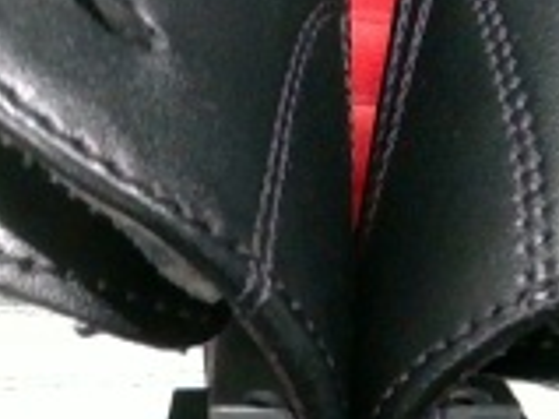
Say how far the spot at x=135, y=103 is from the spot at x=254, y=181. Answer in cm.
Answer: 1.3 cm
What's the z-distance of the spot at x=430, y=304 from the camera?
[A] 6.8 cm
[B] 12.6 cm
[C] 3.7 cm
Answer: A
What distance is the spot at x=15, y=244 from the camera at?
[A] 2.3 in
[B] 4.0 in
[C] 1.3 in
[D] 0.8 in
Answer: A
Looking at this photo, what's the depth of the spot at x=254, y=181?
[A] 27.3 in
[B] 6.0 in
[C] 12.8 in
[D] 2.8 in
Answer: D
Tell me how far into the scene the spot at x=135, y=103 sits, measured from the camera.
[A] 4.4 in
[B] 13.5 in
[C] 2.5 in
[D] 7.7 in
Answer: C
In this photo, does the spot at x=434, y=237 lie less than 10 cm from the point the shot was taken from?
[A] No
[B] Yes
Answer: B
